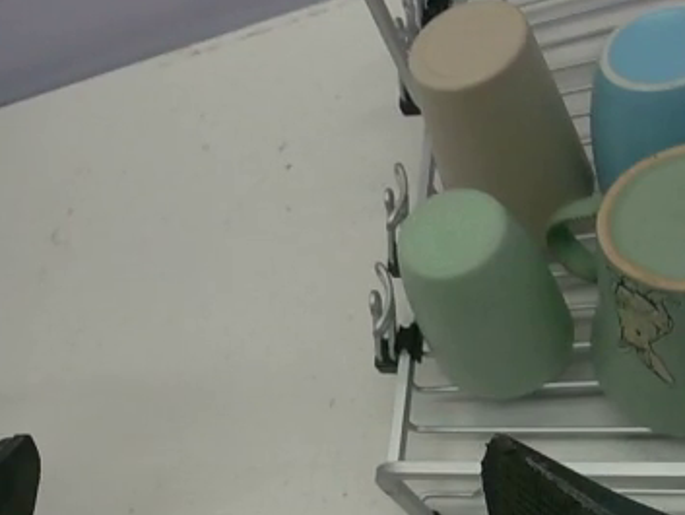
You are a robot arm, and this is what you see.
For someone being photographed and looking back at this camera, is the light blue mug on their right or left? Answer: Left.
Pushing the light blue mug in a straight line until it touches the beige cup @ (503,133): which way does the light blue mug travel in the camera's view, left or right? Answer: Left.
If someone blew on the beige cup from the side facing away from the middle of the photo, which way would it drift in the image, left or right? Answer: Left.
